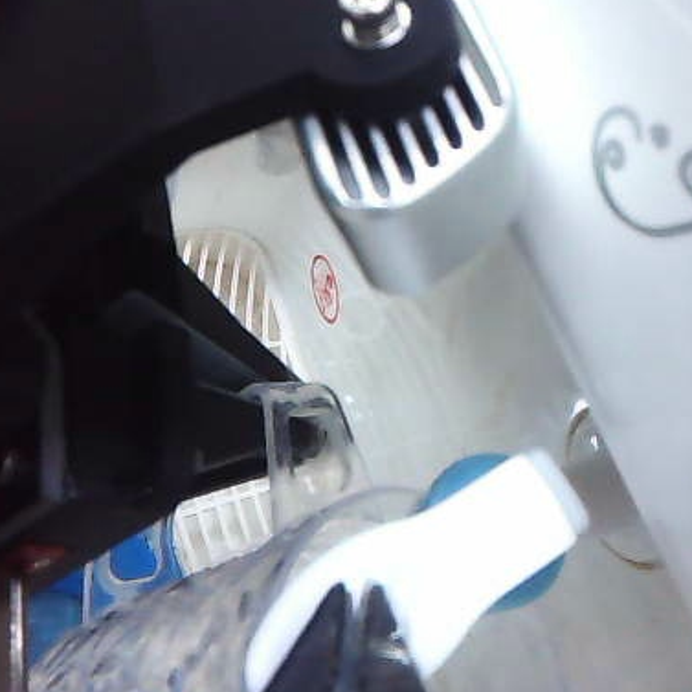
| TCP to the vertical switch seen at (417, 566) along tool axis (metres) | 0.008 |
| lateral correction for the vertical switch seen at (417, 566) (metres) | right: 0.007 |
